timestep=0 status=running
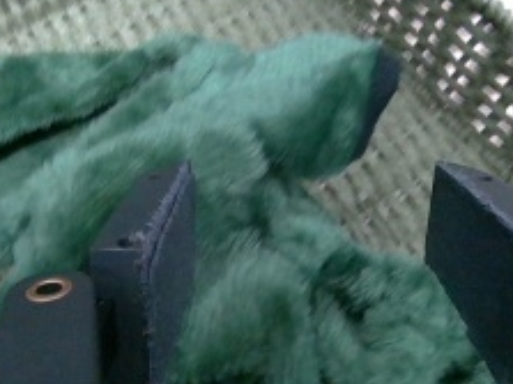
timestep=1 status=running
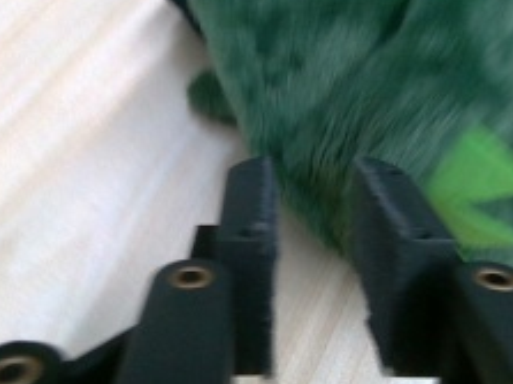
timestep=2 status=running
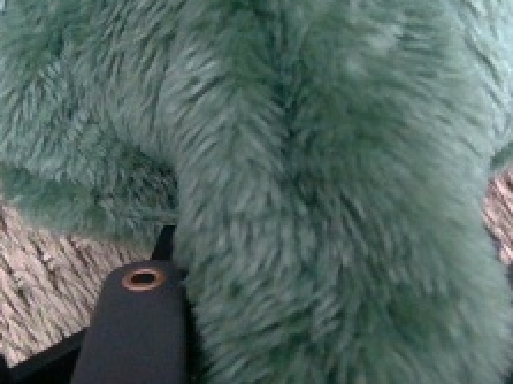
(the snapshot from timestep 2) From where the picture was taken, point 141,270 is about 8.0 cm away.
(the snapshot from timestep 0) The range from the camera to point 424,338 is 16.0 cm.
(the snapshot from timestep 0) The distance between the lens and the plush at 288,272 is 16.0 cm.
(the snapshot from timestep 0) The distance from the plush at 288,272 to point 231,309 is 2.2 cm.
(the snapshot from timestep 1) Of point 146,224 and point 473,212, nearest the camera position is point 473,212.
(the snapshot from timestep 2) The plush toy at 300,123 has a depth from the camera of 7.2 cm.
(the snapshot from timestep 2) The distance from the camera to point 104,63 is 8.7 cm.
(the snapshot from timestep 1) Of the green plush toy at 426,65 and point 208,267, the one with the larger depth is the green plush toy at 426,65.
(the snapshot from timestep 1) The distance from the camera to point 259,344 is 8.1 cm.
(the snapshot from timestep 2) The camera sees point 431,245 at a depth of 6.7 cm.
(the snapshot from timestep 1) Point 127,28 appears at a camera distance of 21.4 cm.
